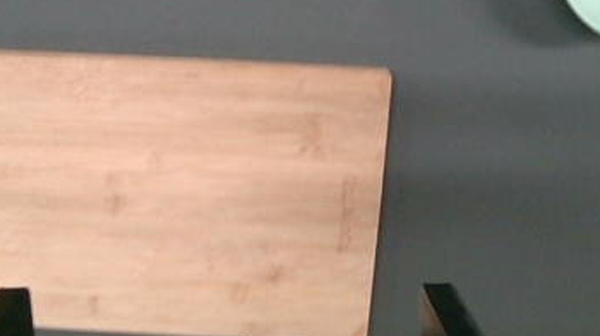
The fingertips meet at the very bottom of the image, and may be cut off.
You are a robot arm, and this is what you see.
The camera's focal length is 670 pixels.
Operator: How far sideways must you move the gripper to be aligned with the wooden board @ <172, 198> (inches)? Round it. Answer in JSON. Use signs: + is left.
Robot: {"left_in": 3}
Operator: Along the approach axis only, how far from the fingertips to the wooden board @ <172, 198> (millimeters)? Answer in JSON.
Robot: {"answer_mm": 364}
